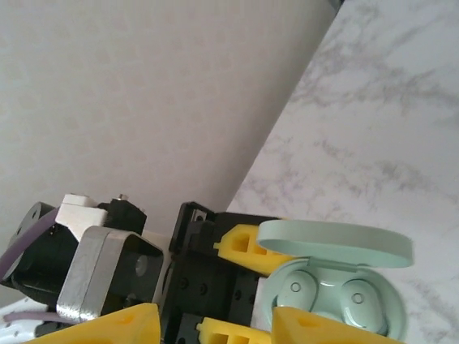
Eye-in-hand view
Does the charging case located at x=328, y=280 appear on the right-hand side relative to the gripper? Yep.
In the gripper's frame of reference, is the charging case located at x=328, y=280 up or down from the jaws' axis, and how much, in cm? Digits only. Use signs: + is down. 2.0
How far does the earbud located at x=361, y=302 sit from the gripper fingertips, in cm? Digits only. 6.6
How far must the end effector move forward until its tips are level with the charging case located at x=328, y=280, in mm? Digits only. 41
